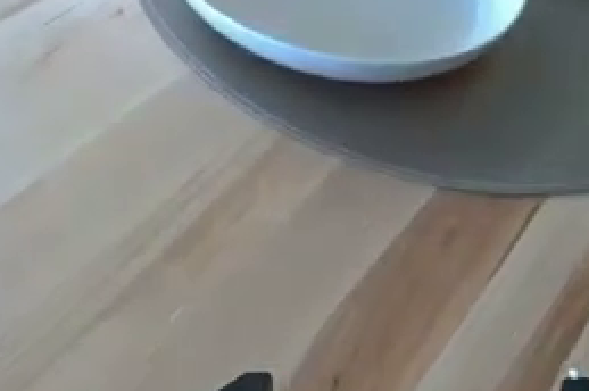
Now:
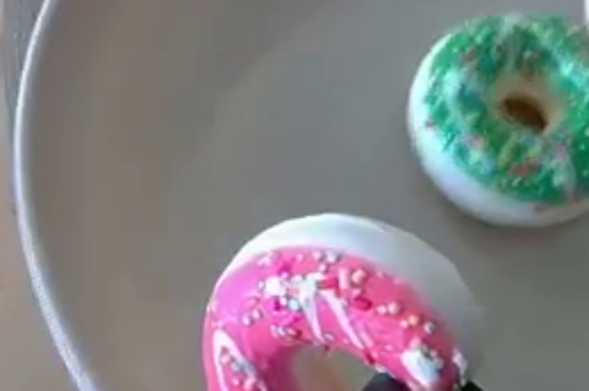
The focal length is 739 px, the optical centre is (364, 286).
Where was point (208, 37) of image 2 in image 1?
out of view
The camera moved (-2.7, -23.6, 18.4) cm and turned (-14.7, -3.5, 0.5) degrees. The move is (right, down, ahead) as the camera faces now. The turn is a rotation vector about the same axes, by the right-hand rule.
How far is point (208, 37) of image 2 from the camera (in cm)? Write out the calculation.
Same point in image 1: out of view, so can't triangulate
Estimated depth ≈ 16.6 cm
